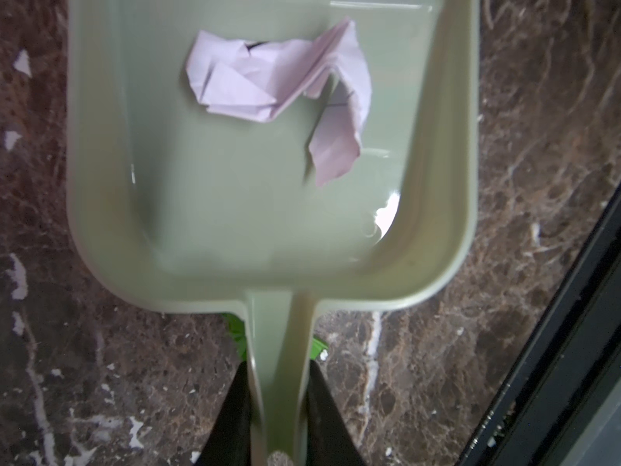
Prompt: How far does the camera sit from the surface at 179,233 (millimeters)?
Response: 92 millimeters

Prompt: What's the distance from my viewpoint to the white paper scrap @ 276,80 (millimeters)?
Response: 92 millimeters

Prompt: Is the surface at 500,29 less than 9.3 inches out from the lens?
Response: yes

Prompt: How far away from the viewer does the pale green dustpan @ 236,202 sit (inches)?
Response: 3.7 inches

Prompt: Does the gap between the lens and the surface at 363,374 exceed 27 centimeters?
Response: no

